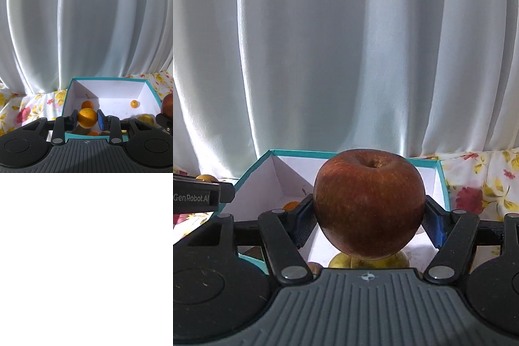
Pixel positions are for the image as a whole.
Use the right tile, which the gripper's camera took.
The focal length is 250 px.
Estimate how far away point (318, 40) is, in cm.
38.9
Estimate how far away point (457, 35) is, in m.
0.39
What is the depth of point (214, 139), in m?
0.44
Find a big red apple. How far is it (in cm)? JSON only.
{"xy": [369, 205], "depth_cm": 10.3}
